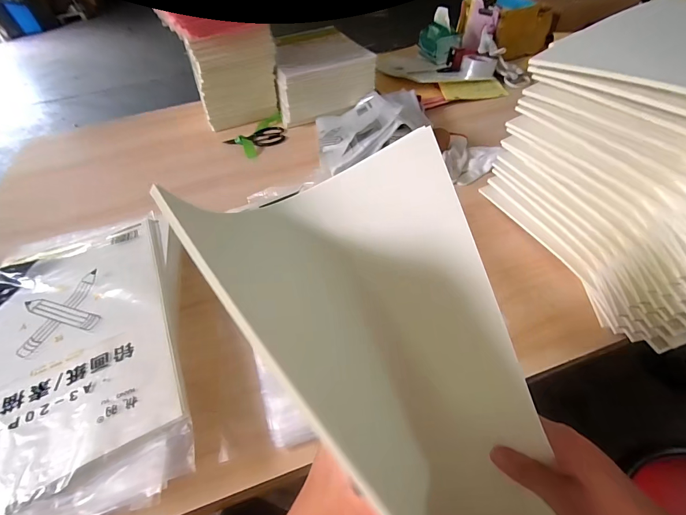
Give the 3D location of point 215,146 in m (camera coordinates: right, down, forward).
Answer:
(-0.409, -0.353, 1.043)

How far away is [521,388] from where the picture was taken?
25.8 centimetres

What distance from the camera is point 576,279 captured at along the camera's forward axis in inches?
21.18

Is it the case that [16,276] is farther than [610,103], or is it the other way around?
[16,276]

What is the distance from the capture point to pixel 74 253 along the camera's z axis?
0.583m

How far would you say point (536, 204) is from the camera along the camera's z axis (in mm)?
604

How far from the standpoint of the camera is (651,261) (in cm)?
42.4

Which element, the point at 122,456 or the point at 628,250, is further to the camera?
the point at 628,250

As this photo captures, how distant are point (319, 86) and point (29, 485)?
38.19 inches

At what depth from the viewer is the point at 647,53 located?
0.734 meters

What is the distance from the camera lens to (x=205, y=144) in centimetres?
102.7

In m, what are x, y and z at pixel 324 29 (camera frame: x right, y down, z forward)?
(-0.061, -0.762, 1.092)

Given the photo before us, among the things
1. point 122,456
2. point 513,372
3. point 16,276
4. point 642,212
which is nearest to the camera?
point 513,372

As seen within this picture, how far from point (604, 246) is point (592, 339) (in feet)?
0.464

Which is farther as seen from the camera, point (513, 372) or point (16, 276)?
point (16, 276)

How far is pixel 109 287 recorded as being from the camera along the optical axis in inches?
21.19

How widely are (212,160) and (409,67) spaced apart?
731 millimetres

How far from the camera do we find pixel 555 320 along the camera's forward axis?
0.512m

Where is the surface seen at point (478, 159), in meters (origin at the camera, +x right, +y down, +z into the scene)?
(0.318, -0.230, 0.768)

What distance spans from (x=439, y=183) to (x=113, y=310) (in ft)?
1.722

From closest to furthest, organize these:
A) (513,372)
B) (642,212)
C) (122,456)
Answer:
(513,372), (122,456), (642,212)

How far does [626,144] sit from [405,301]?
0.396 metres

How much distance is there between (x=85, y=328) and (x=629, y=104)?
0.817 metres
